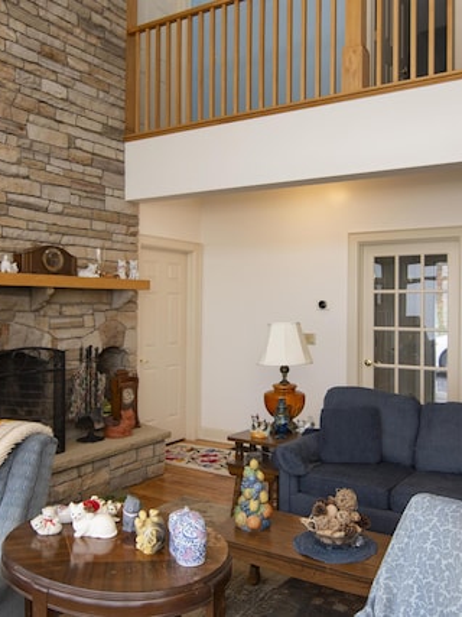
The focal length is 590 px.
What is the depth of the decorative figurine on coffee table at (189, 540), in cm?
192.4
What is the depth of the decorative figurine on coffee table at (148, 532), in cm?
201.0
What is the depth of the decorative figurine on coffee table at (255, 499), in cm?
267.0
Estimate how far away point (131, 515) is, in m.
2.16
